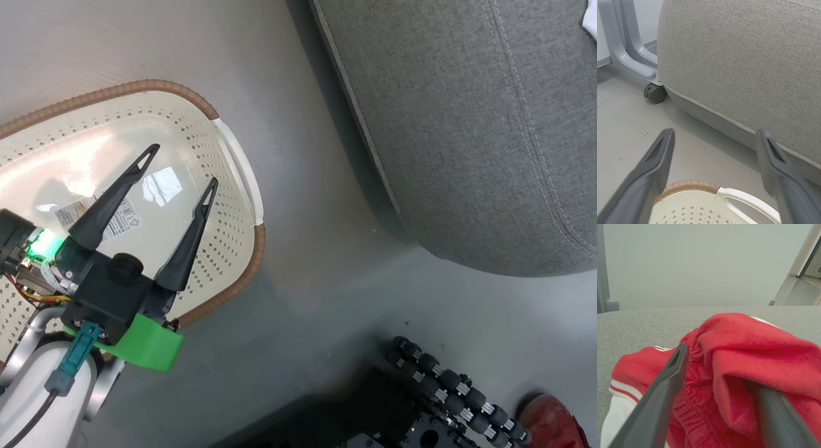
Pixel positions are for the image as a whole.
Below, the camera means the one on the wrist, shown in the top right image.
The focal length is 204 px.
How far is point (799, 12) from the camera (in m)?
0.261
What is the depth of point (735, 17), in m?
0.295
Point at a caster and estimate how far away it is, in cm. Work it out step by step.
Position in the image: (655, 92)
Endpoints: (645, 87), (664, 99)
Size in pixels = sqrt((664 - 645)**2 + (99 - 87)**2) = 22 px
Real size ~ 6.0 cm
Depth = focal length * real size / size in pixels = 204 * 6.0 / 22 = 55.6 cm
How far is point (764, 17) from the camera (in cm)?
27.8
